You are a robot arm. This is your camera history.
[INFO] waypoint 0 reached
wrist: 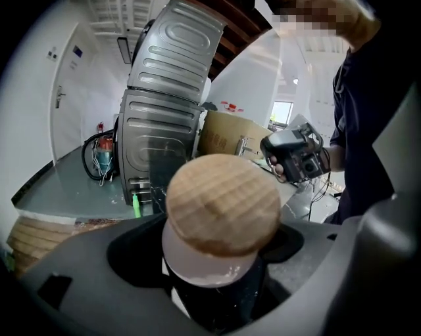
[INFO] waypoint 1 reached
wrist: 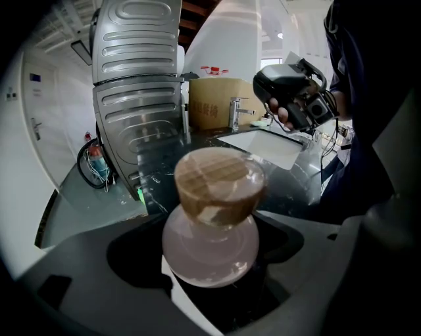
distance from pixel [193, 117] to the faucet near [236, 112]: 52 cm
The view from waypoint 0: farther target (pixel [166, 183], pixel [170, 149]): pixel [170, 149]
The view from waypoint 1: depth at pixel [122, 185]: 84 cm
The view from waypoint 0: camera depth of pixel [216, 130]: 83 cm
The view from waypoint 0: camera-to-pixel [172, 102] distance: 53 cm
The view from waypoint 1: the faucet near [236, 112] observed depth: 48 cm
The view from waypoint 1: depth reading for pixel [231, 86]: 49 cm
